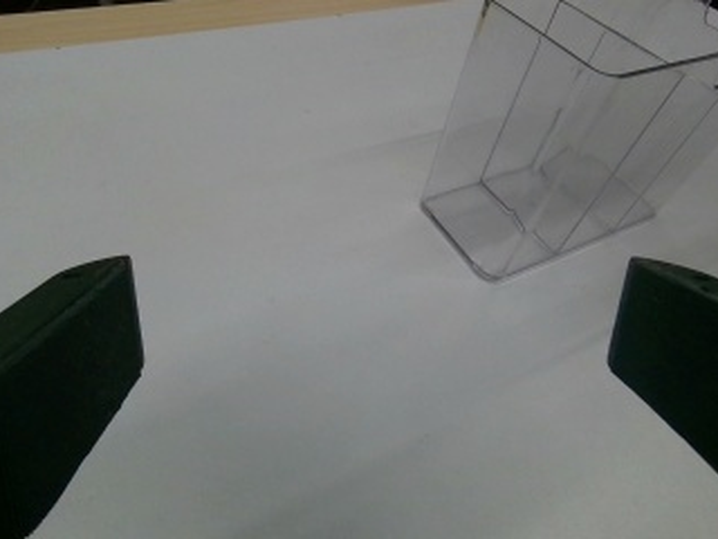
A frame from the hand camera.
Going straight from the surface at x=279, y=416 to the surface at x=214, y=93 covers 205 millimeters.
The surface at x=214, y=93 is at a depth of 286 millimeters.
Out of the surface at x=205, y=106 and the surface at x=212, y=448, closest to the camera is the surface at x=212, y=448.
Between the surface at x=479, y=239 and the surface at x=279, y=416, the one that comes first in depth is the surface at x=279, y=416.
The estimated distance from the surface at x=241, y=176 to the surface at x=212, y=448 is 137 millimeters.
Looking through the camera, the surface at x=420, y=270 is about 221 millimeters away.
